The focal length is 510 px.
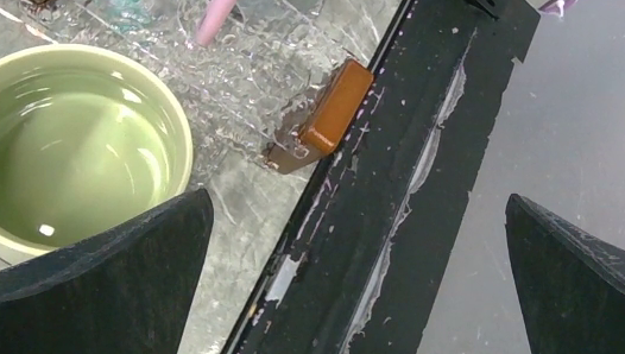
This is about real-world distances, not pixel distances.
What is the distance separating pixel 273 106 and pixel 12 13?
0.158 metres

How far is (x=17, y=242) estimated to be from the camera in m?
0.209

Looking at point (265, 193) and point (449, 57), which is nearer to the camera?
point (265, 193)

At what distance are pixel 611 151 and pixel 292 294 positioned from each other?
1.197 feet

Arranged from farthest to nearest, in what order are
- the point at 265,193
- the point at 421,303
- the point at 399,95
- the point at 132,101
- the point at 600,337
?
the point at 399,95 → the point at 421,303 → the point at 265,193 → the point at 132,101 → the point at 600,337

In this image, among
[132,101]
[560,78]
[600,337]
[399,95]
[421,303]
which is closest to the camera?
[600,337]

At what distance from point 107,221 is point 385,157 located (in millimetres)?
192

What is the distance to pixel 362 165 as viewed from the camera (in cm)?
37.7

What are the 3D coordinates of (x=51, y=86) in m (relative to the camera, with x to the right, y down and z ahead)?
(-0.125, -0.044, 0.261)

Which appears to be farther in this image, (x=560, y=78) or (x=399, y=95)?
(x=560, y=78)

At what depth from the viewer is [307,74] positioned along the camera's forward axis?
298 millimetres

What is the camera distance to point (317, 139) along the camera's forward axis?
282 millimetres

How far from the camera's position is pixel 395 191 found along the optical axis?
15.06 inches

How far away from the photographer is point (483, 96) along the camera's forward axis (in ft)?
1.413

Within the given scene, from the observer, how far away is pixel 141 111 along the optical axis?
27.6cm

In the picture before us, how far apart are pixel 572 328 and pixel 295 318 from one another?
0.260 metres

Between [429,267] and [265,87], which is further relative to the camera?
[429,267]

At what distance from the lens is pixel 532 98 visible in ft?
1.498

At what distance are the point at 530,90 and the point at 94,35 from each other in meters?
0.361

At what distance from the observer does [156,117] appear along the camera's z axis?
0.876ft

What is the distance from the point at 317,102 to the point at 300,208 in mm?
89

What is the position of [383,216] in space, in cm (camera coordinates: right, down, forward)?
(5.2, 2.9, 37.5)

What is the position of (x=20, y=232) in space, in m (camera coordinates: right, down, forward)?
(-0.145, 0.027, 0.278)
